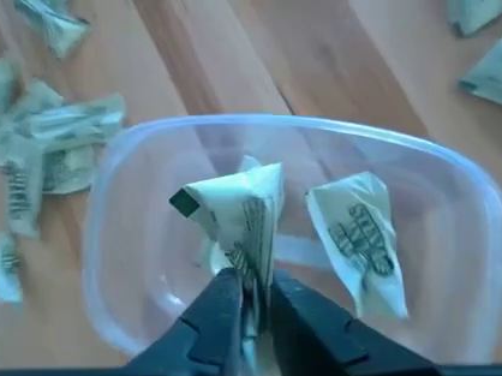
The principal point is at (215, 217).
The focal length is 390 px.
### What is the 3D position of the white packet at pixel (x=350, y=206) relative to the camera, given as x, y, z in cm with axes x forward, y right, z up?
[16.3, 5.3, 0.4]

